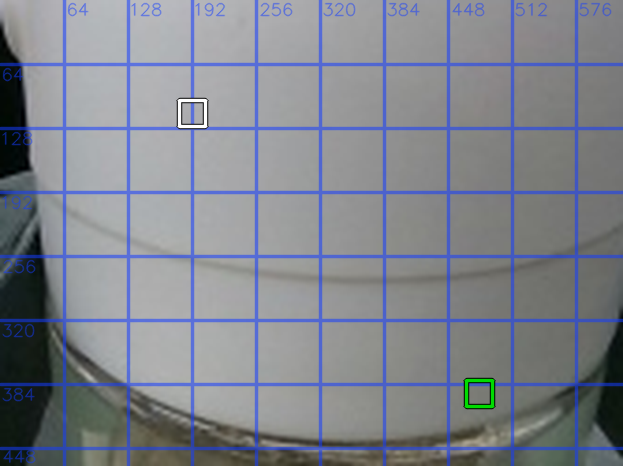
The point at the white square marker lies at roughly 5 cm from the camera.
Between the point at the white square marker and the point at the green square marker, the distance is 3 cm.
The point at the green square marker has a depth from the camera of 6 cm.
